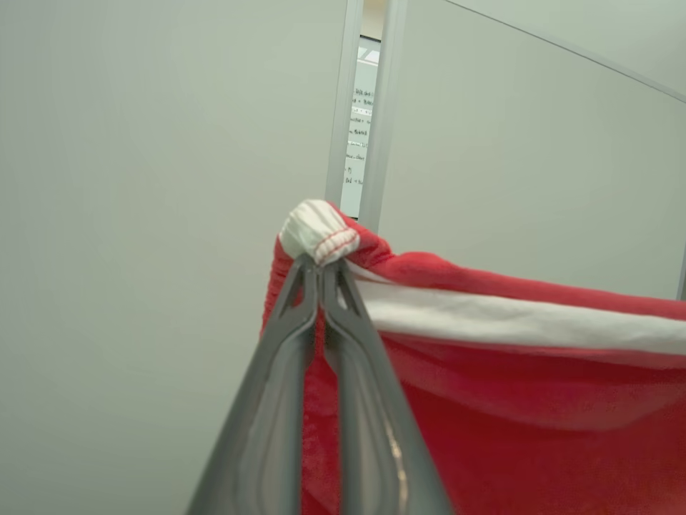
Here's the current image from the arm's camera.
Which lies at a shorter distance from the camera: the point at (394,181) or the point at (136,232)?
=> The point at (136,232)
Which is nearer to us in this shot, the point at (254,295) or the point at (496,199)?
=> The point at (254,295)
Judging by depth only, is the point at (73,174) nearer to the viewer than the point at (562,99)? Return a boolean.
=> True
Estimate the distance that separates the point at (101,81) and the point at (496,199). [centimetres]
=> 73 cm
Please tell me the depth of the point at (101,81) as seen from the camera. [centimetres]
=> 46 cm
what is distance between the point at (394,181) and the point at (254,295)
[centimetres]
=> 32 cm
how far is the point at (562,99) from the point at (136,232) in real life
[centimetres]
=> 87 cm
